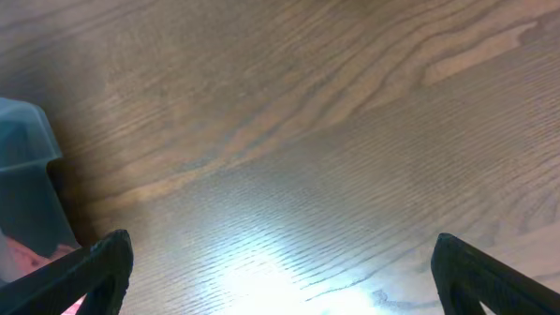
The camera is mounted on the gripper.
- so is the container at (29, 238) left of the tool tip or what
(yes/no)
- yes
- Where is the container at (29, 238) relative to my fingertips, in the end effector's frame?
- 8.7 inches to the left; 4.4 inches down; 5.2 inches forward
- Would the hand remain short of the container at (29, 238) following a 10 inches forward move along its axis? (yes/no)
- no
